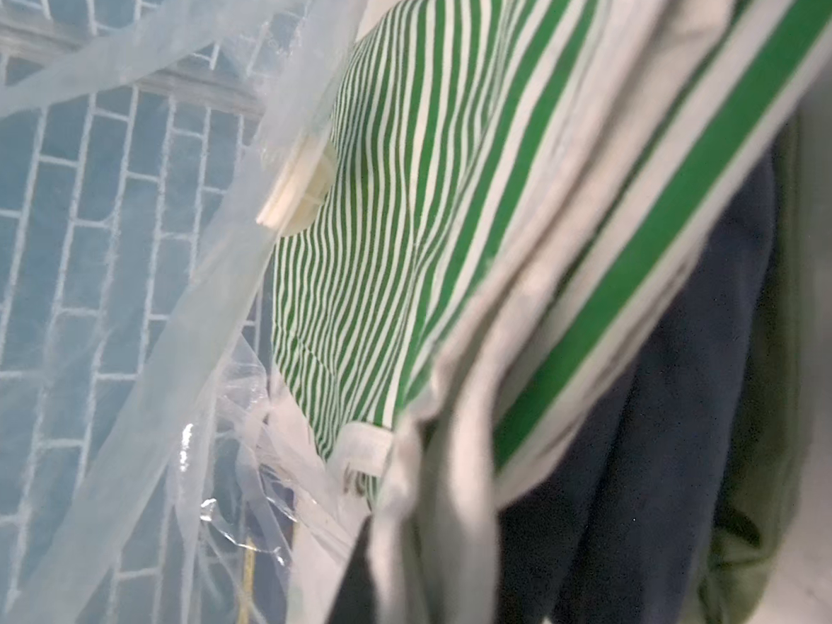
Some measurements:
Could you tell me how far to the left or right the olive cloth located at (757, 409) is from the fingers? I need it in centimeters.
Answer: right 7.9 cm
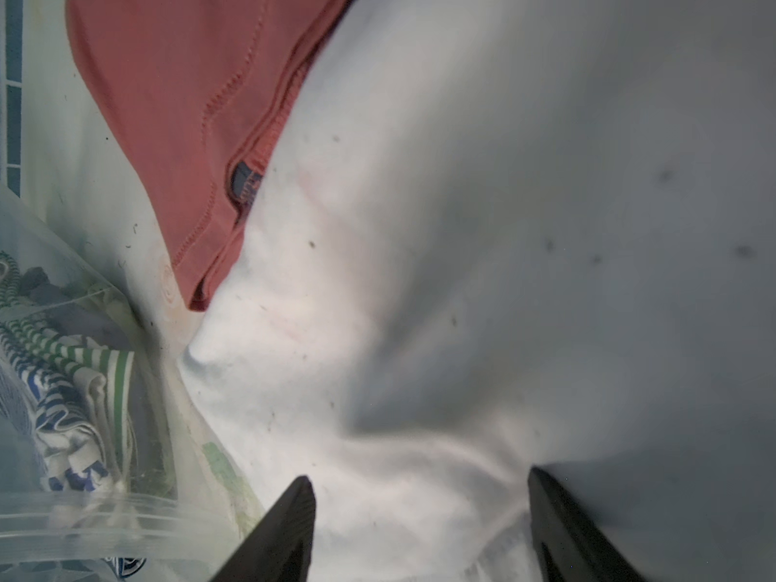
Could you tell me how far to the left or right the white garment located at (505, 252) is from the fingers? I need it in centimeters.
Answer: right 2.2 cm
